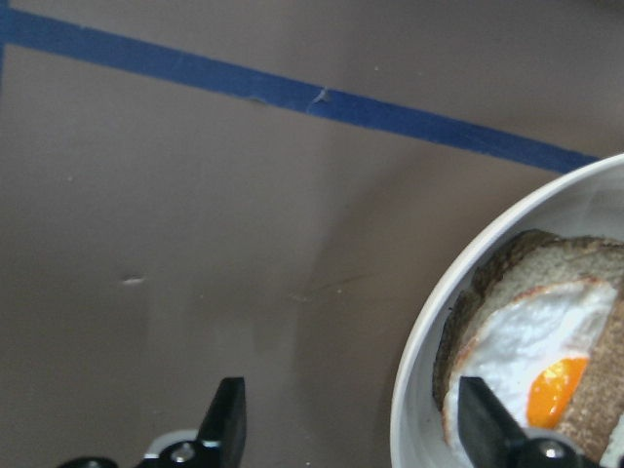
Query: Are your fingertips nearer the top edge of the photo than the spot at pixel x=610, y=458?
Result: yes
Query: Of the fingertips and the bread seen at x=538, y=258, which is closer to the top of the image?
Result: the bread seen at x=538, y=258
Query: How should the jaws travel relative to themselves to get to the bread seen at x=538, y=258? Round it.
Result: right 7 centimetres, up 5 centimetres, forward 2 centimetres
